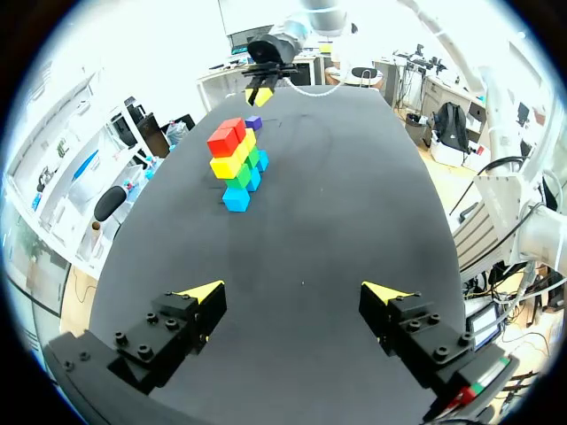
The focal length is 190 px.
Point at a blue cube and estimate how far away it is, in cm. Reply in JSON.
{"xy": [235, 198], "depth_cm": 27.1}
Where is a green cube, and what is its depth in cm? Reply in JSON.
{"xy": [241, 181], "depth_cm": 26.9}
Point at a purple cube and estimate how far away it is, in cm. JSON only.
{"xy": [254, 121], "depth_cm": 42.9}
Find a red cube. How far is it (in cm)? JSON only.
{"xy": [223, 142], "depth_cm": 21.7}
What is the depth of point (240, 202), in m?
0.276
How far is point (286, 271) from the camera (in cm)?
22.9
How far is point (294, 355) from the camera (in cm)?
16.6
